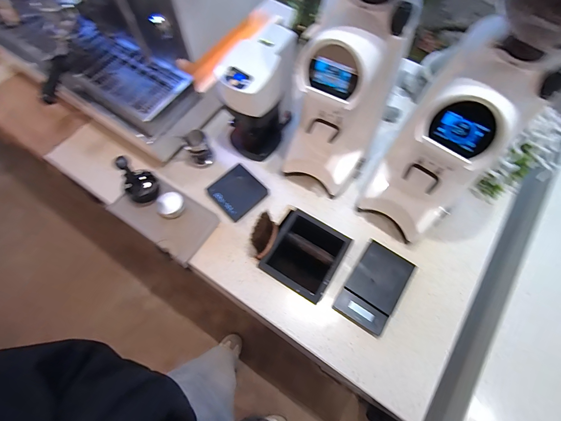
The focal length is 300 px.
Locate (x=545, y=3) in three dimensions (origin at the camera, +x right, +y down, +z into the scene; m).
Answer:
(0.322, -0.251, 0.361)

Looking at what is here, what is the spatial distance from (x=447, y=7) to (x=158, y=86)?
6.562ft

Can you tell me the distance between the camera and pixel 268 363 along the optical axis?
1.289m

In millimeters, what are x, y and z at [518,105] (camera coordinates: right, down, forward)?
(350, -154, 436)

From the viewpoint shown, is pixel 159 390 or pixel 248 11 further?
pixel 248 11

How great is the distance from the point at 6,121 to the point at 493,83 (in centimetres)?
117.9

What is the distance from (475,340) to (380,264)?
0.925ft

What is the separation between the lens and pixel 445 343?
628mm

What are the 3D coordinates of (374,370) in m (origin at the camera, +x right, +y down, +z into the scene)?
(0.195, 0.331, 0.615)

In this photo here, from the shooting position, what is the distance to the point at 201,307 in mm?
1350

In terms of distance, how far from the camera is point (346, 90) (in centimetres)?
50.9

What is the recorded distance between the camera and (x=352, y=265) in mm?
705

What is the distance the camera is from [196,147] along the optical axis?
759 millimetres

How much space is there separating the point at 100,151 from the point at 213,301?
2.640 ft

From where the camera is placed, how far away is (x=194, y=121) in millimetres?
798

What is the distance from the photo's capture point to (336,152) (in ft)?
2.374

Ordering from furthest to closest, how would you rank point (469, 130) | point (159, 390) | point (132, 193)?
point (132, 193), point (469, 130), point (159, 390)

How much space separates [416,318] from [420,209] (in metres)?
0.238

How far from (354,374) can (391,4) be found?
26.76 inches

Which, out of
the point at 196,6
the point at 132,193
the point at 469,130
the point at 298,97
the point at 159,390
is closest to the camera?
the point at 159,390

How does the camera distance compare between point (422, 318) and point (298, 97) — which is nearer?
point (422, 318)

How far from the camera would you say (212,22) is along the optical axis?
67.9 centimetres
